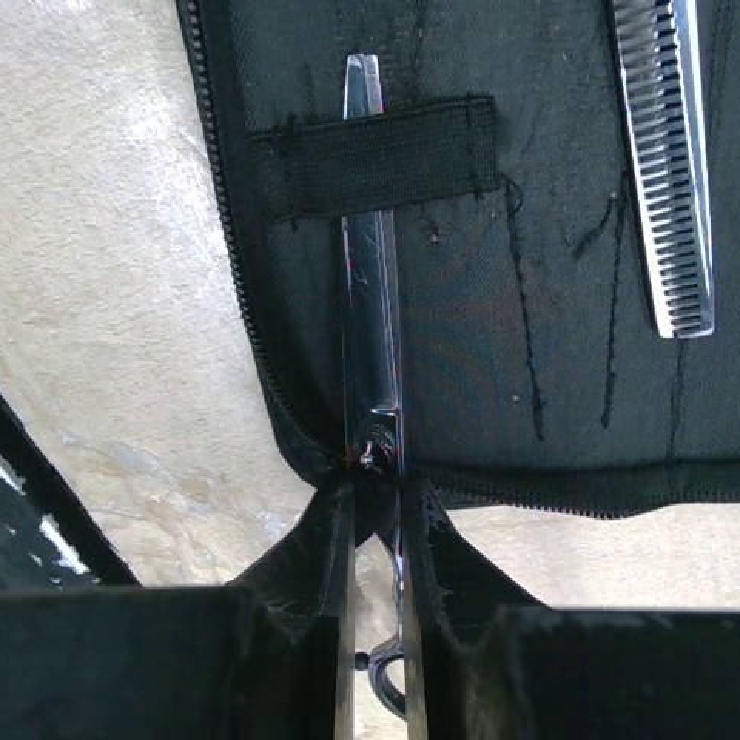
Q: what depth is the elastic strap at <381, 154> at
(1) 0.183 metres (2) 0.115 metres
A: 2
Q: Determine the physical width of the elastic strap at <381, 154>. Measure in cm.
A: 1.6 centimetres.
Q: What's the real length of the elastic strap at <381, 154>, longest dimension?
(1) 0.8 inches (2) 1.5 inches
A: 2
